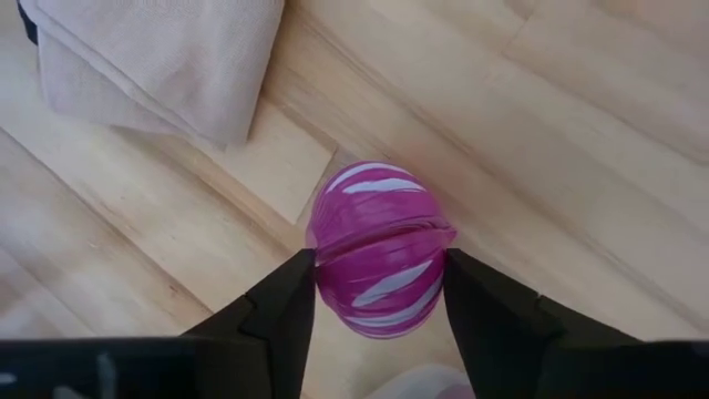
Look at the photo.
* **point [102, 61]/the purple-pink ball seen at [380, 261] closer to camera:** The purple-pink ball seen at [380, 261].
* **point [579, 161] camera depth:** 10.7cm.
* **the tan paper bag seen at [155, 61] depth estimate:** 12.9cm.
* **depth to point [421, 59]:** 11.5cm.
* **point [588, 124] compared to point [334, 353], nearer:** Point [588, 124].
